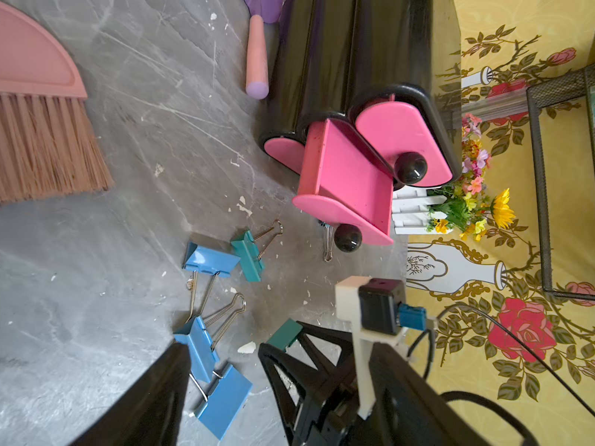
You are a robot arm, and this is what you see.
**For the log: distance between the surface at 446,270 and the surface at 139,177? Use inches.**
My estimate is 30.4 in.

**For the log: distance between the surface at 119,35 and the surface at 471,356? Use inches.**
My estimate is 33.9 in.

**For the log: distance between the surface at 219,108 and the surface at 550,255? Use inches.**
My estimate is 29.0 in.

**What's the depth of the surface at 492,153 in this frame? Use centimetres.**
Roughly 72.7 cm from the viewpoint.

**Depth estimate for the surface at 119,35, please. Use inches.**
7.3 in from the camera.

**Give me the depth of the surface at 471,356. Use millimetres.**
Maybe 657 mm.

